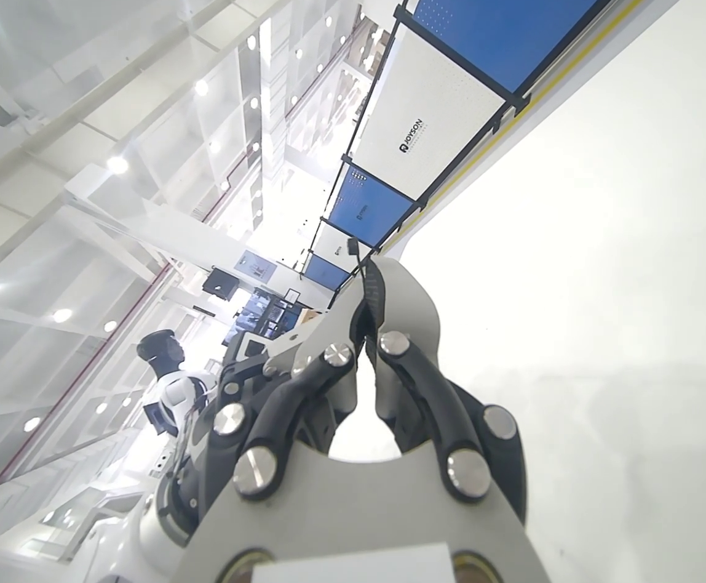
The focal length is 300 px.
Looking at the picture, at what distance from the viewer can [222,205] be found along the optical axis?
7221 mm

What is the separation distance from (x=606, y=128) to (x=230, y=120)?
316.49 inches

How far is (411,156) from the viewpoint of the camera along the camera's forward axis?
272.7 centimetres

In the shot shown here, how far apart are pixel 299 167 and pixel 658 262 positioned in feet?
27.19

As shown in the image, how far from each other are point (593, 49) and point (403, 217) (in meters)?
2.28

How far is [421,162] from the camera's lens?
2.75 metres

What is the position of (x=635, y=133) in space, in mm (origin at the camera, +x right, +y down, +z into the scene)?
(229, -128, 202)

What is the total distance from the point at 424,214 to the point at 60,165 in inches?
214.10

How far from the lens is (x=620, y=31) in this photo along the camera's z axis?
121.9 cm

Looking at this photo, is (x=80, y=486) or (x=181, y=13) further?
(x=80, y=486)

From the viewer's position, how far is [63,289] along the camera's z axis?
18.038 ft

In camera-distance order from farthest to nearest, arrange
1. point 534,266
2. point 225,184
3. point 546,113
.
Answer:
point 225,184 > point 546,113 > point 534,266

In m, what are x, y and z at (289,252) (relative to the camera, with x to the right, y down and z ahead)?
(-1.531, -1.053, 7.197)

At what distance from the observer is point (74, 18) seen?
400.1 cm

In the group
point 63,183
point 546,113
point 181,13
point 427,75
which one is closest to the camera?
point 546,113

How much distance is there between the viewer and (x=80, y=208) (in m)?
4.53

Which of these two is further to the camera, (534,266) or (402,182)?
(402,182)

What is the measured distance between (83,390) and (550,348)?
8.76 m

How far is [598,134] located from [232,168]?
8265mm

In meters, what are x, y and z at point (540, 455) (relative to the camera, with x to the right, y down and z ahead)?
(0.119, 0.102, 0.170)

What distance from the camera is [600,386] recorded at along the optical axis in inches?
6.08

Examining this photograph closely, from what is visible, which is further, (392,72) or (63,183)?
(63,183)

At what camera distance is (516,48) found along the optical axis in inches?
66.79
